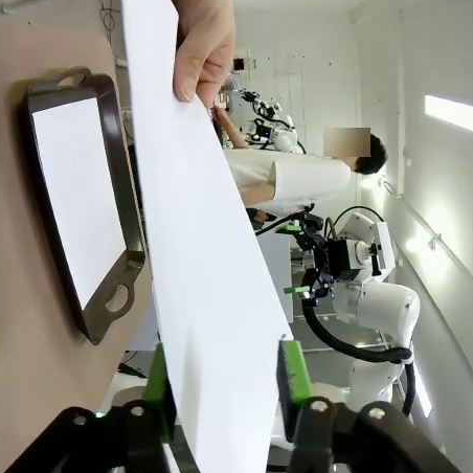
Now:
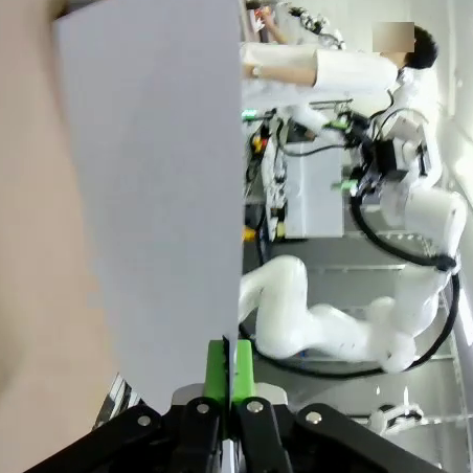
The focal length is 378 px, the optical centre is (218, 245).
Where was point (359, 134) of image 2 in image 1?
[312, 235]
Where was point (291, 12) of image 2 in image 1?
[244, 97]
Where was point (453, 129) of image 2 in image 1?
[402, 207]
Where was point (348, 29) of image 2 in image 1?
[300, 113]
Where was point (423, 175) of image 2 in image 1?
[376, 273]
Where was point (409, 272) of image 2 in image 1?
[363, 365]
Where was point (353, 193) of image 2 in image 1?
[306, 295]
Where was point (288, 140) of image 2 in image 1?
hidden
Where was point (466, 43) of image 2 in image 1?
[415, 122]
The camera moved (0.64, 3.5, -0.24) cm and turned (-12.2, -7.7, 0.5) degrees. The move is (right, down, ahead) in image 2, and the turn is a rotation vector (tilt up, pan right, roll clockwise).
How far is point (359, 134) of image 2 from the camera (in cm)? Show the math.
Same point in image 1: (312, 235)
Lens distortion: too large to triangulate
Estimated depth ~ 55.1 cm
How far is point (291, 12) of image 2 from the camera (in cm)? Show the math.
Same point in image 1: (244, 97)
Lens distortion: too large to triangulate
Estimated depth ~ 384.3 cm
